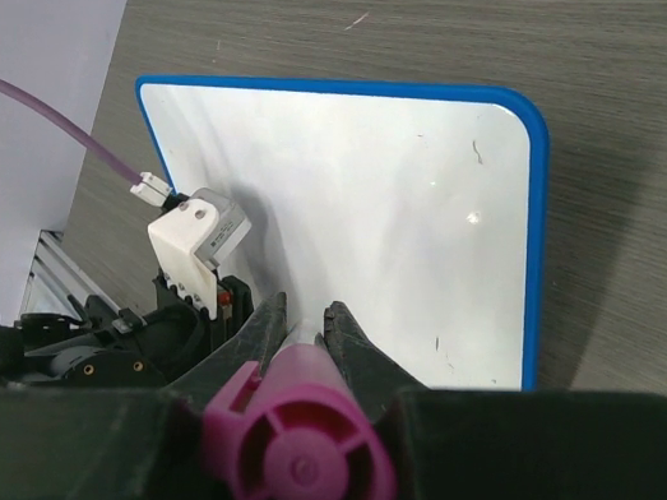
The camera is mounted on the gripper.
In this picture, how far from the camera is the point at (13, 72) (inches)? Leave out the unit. 25.8
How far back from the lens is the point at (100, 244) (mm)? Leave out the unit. 657
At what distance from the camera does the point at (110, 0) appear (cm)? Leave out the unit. 69.4
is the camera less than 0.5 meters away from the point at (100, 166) no
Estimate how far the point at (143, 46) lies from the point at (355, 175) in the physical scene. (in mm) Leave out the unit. 510
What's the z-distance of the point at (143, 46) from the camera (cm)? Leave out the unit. 63.2
